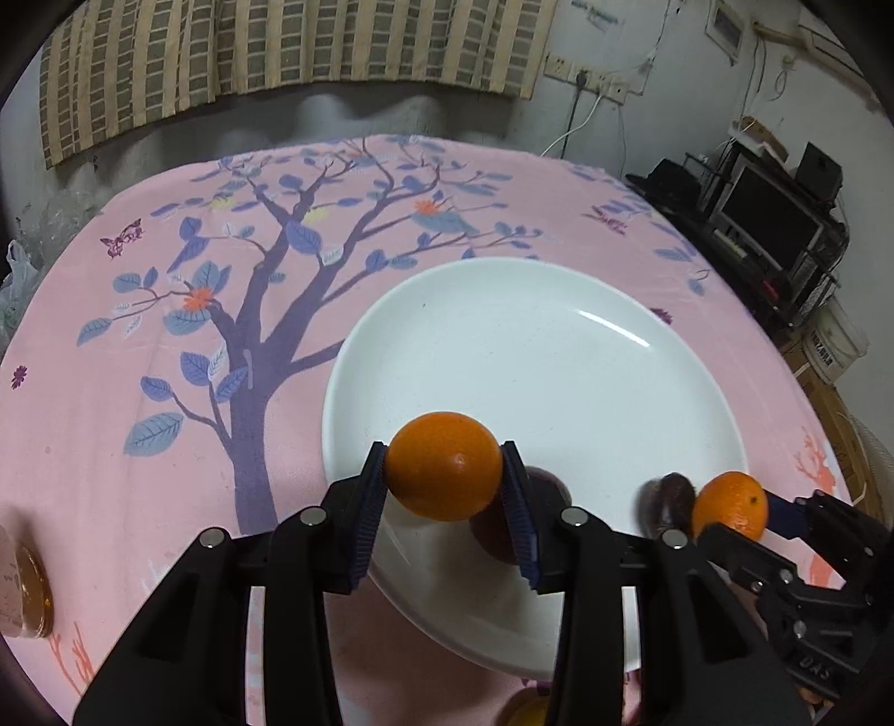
Operator: If you cut out the dark wrinkled fruit at (669, 497) and the orange at (442, 462) and pasted them in a row keeping their left-to-right order, which would be leftmost, the orange at (442, 462) or the dark wrinkled fruit at (669, 497)?
Robot: The orange.
Operator: From the camera, which is not to the left of the other, the orange at (442, 462) or the dark wrinkled fruit at (669, 497)?
Robot: The dark wrinkled fruit.
